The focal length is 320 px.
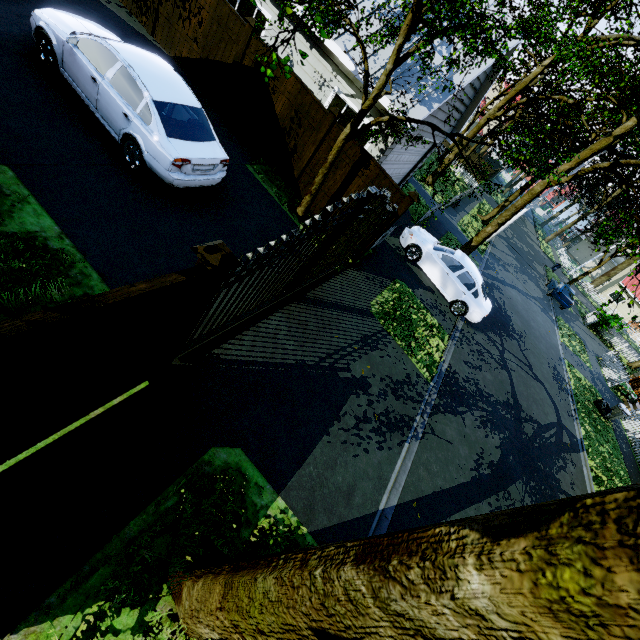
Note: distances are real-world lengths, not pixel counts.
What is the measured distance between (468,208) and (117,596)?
3032cm

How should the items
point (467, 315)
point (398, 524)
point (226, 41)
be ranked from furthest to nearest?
point (467, 315)
point (226, 41)
point (398, 524)

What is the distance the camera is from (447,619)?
4.00ft

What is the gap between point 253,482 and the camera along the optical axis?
15.0ft

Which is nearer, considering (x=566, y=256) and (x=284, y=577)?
(x=284, y=577)

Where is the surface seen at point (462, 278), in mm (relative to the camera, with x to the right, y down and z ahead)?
(5973, -1740, 13414)

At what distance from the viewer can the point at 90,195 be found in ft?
18.0

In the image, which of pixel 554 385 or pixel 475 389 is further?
pixel 554 385

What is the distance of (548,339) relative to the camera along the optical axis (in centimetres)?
1878

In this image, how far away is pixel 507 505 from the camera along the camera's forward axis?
7.81 meters

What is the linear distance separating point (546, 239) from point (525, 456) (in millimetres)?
52583

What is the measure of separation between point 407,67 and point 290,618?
11615mm

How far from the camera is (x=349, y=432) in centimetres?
614

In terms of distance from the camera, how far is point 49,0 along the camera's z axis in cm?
801

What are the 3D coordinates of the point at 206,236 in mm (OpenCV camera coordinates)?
(-2350, -1729, 6625)

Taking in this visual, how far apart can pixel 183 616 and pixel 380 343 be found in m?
6.38

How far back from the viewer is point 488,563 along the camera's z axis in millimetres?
1125

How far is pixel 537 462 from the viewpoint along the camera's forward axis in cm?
986

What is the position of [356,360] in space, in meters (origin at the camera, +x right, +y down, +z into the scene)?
(0.84, 0.94, 7.41)

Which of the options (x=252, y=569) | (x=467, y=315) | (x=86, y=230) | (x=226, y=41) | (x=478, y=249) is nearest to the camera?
(x=252, y=569)

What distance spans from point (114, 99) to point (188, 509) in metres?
7.01

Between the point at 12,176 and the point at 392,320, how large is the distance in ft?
27.8

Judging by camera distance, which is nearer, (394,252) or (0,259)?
(0,259)
